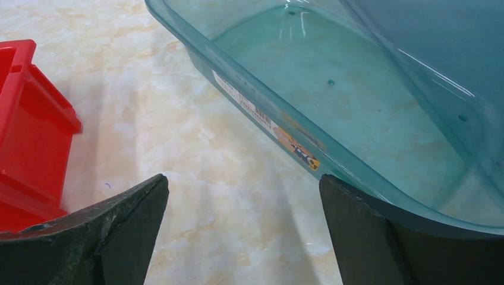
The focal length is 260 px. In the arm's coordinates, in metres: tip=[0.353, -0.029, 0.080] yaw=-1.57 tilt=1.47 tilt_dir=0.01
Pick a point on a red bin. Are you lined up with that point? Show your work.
Red bin: at (39, 121)
Spot straight below the gripper: (247, 217)
Error right in the picture: about -0.162 m
Error up in the picture: about 0.058 m
Picture right, in the arm's axes = (cos(yaw), sin(yaw)) = (cos(-1.57), sin(-1.57)) = (0.001, -1.000)
Picture up, in the arm's axes = (-sin(yaw), cos(yaw)) = (1.000, 0.001)
Move = error right * picture right + error up * picture up = -0.162 * (0.001, -1.000) + 0.058 * (1.000, 0.001) = (0.058, 0.162) m
Target = tip + move = (0.353, -0.029) + (0.058, 0.162) = (0.411, 0.133) m
Distance to move = sqrt(0.058^2 + 0.162^2) = 0.172 m
Lined up (within 0.02 m)? 0.172 >= 0.02, so no
